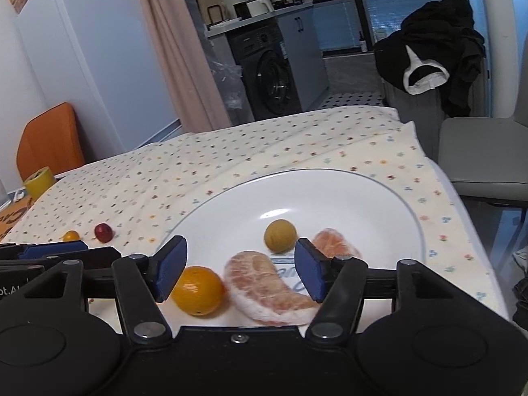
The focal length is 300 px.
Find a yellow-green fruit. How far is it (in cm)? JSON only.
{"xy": [281, 235], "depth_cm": 24.5}
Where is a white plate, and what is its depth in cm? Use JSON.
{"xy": [317, 200], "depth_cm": 26.8}
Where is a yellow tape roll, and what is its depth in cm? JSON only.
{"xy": [43, 180], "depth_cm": 59.9}
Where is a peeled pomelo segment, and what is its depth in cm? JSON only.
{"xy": [256, 289], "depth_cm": 19.8}
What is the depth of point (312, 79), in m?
2.412
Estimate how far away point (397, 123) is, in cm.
39.6
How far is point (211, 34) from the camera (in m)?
1.518
